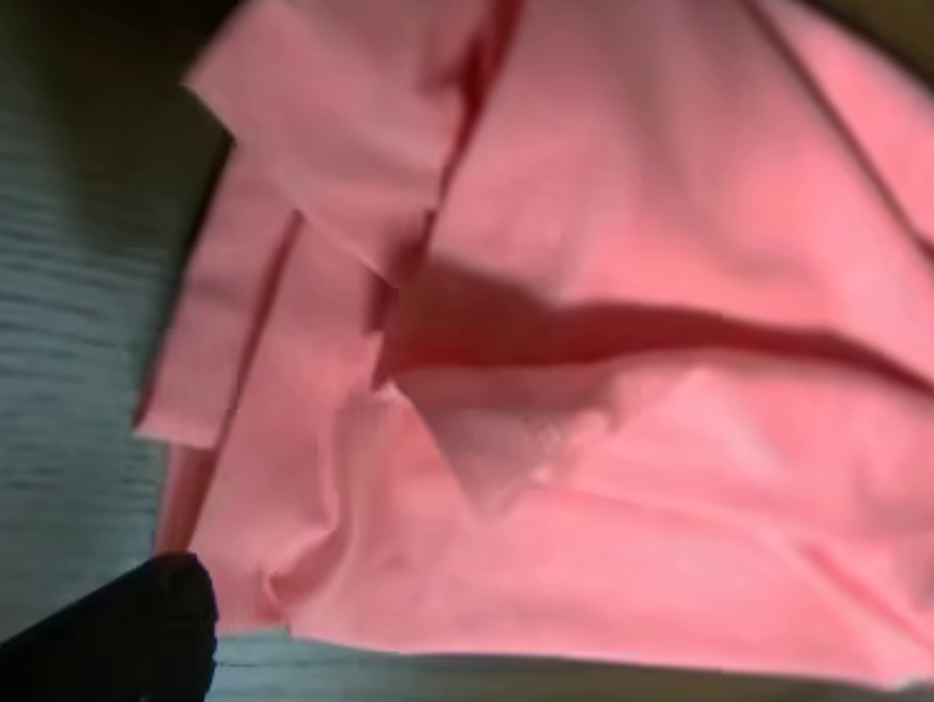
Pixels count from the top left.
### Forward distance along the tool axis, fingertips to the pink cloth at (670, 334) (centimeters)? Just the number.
8

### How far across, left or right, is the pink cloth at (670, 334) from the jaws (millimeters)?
right by 22

